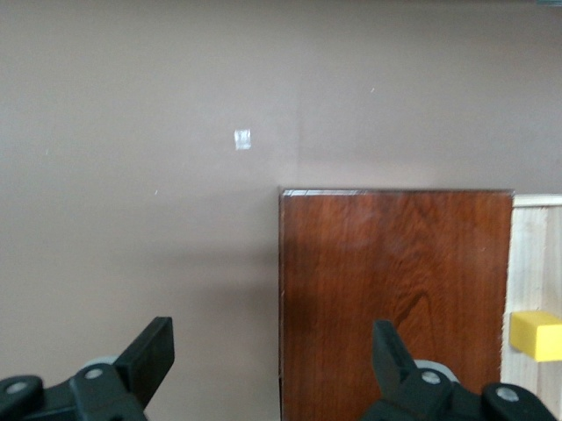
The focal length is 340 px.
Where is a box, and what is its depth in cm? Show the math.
Location: (395, 299)
Endpoints: (279, 304), (505, 304)
Apparent size = 505 - 279 = 226 px
Real size: about 25.8 cm
Distance from the camera = focal length * real size / apparent size = 340 * 25.8 / 226 = 38.8 cm
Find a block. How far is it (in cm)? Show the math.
Location: (536, 336)
Endpoints: (535, 310), (535, 360)
Apparent size = 360 - 310 = 50 px
Real size: about 6.9 cm
Distance from the camera = focal length * real size / apparent size = 340 * 6.9 / 50 = 46.9 cm
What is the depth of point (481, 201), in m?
0.374
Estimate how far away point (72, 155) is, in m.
0.550
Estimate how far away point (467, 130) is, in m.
0.576
